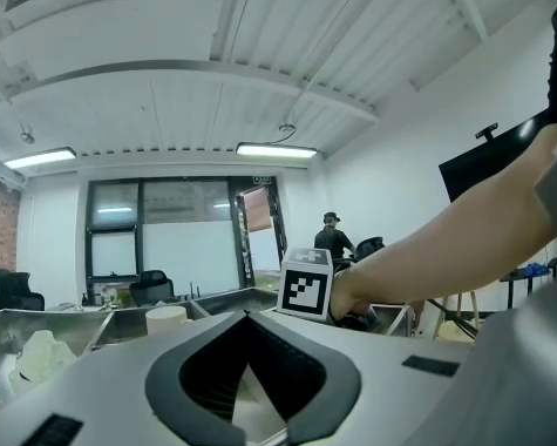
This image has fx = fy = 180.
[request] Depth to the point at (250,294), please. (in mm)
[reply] 566
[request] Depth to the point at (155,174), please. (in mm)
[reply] 2510
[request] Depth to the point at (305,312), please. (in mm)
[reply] 213
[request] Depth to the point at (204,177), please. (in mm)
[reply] 3007
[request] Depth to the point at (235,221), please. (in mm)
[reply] 3097
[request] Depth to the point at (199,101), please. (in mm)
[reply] 1729
